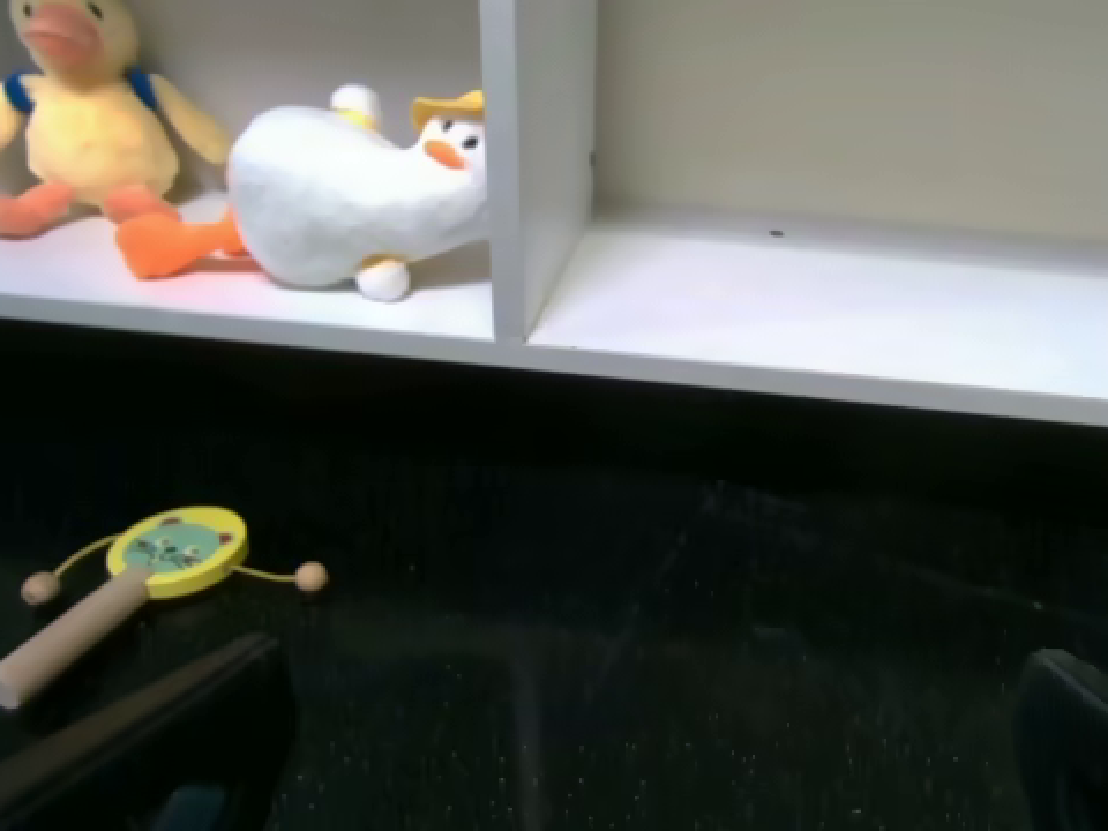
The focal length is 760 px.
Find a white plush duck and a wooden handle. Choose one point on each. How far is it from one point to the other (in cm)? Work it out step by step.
White plush duck: pixel (352, 206), depth ≈ 32.1 cm
Wooden handle: pixel (45, 656), depth ≈ 25.7 cm
Offset in the image plane ≈ 19.0 cm
Depth offset = 32.1 − 25.7 = 6.4 cm
Distance = √(offset in the image plane² + depth offset²) = √(19.0² + 6.4²) = 20.0 cm
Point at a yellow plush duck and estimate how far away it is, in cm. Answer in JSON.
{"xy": [100, 153], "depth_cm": 38.1}
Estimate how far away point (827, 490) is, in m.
0.388
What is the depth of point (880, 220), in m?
0.461
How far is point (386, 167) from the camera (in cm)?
32.3
